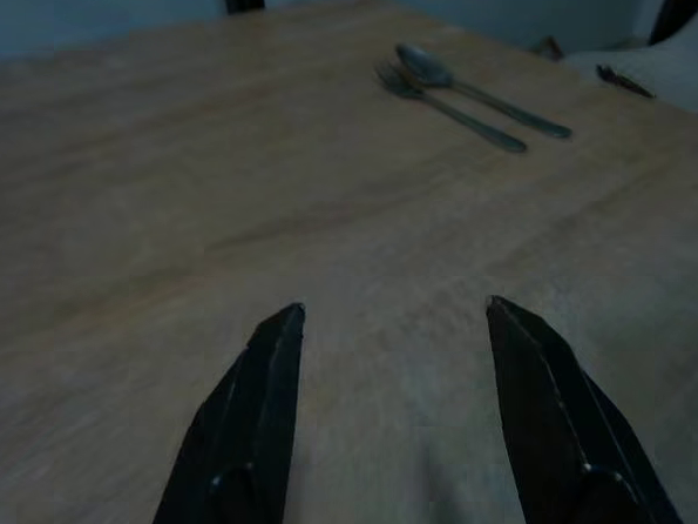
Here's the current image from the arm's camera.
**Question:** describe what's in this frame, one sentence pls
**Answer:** A dim view of a wooden tabletop with a fork and a spoon lying near the far edge, and two dark gripper fingers in the foreground.

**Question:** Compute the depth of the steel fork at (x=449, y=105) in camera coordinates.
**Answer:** ~38.8 centimeters

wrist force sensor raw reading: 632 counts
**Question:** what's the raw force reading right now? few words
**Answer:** 632 counts

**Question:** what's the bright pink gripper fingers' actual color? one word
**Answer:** Black

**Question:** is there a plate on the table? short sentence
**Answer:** No, there's no plate on the table.

